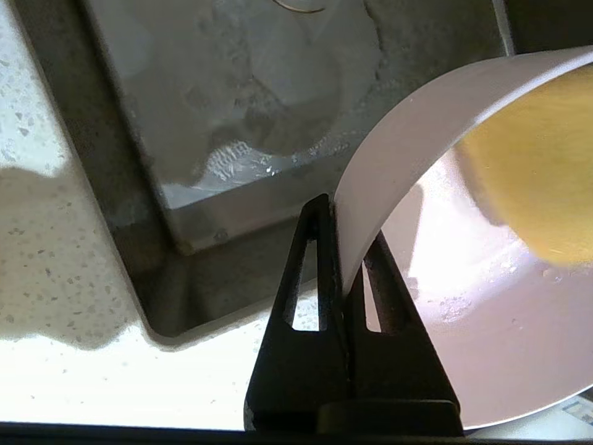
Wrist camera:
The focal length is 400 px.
Please estimate how far the pink bowl @ 513,321 lies from point 490,365.
[a] 1.1 cm [b] 2.2 cm [c] 0.3 cm [d] 0.6 cm
[b]
So how far away from us is point 425,28 in this picture?
[a] 48.0 cm [b] 31.1 cm
[a]
Measure point 249,183 to point 425,28, straight line.
[a] 11.1 cm [b] 17.7 cm [c] 7.0 cm [d] 28.1 cm
[d]
